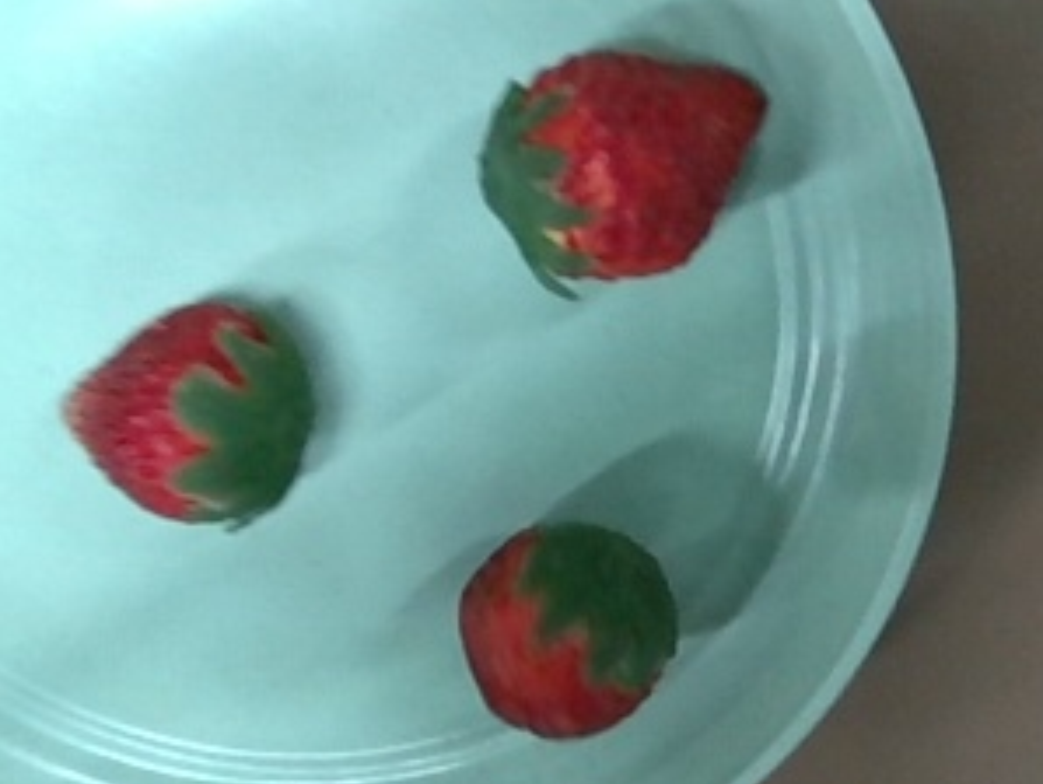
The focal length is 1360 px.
Is the red strawberry at (x=614, y=155)'s width under 0.016 metres? (Y/N)
=> N
how far away is the red strawberry at (x=614, y=155) from the camera in this shot
=> 0.163 metres
